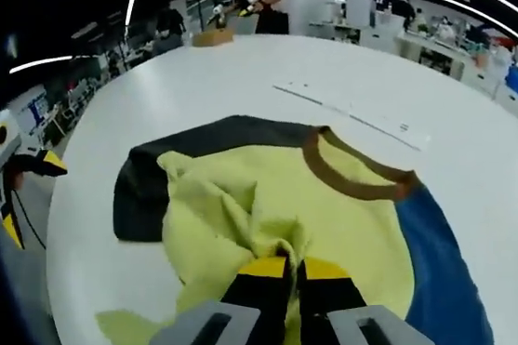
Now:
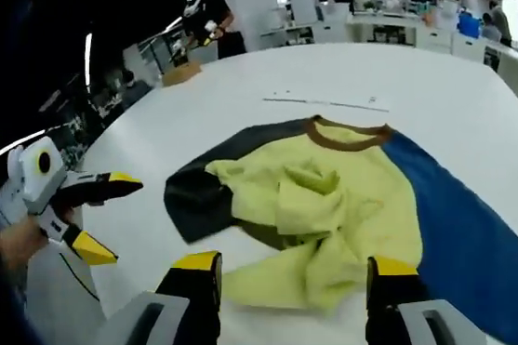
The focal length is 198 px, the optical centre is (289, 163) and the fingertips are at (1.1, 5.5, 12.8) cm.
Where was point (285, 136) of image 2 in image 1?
[276, 143]
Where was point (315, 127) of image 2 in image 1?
[317, 143]
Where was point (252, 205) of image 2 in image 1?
[177, 230]
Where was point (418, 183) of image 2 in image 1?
[421, 277]
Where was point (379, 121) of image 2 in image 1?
[405, 162]
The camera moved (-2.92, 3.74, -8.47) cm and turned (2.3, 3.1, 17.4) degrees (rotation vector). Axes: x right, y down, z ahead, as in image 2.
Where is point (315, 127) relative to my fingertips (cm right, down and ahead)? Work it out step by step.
Same point in image 1: (317, 143)
Lens distortion: small
With the camera's turn undone = (317, 143) rotated by (-2.3, -3.1, -17.4) degrees = (300, 145)
Parallax in y = 145 - 127 = 18 px
Pixels from centre = 145 - 163 = -18 px
Depth = (focal length * move down - pixels from centre * move ahead) / parallax = (198 * 3.74 - (-18) * (-8.47)) / 18 = (740.52 - 152.46) / 18 = 588.06 / 18 = 32.7 cm
Right of the camera ≈ 4.4 cm
Down from the camera ≈ -6.1 cm
Offset = (right, down, depth) - fingertips = (4.4, -6.1, 32.7) - (1.1, 5.5, 12.8) = (3.3, -11.6, 19.9) cm
Is that point where the fingertips would close? no
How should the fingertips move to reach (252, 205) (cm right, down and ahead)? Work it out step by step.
Same point in image 1: (177, 230)
Lens distortion: too large to triangulate
Estimated depth ≈ 21.1 cm
Right of the camera ≈ -4.1 cm
Down from the camera ≈ 4.5 cm
Offset = (right, down, depth) - fingertips = (-4.1, 4.5, 21.1) - (1.1, 5.5, 12.8) = (-5.2, -1.0, 8.3) cm
Is that point where the fingertips would close? no
